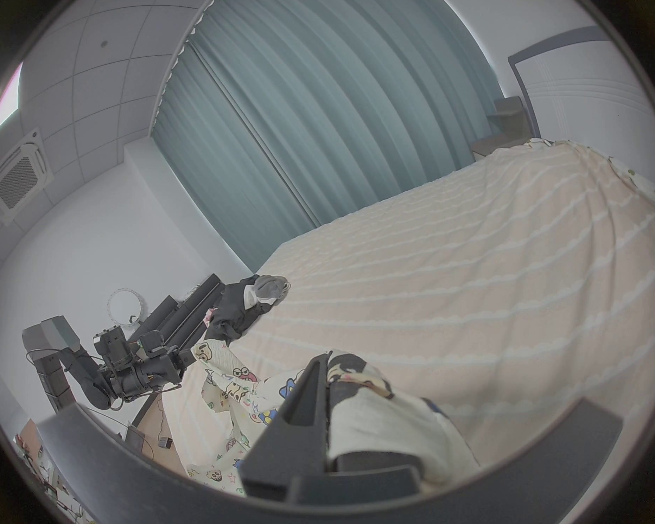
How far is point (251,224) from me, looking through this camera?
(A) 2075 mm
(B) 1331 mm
A
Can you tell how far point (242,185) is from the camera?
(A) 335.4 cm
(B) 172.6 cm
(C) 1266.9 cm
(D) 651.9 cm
B
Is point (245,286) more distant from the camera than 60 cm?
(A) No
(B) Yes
B
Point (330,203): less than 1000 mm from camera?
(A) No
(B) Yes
A
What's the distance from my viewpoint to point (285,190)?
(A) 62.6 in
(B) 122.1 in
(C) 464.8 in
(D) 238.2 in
A
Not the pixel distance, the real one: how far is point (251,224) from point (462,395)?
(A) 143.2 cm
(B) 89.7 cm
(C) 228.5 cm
C
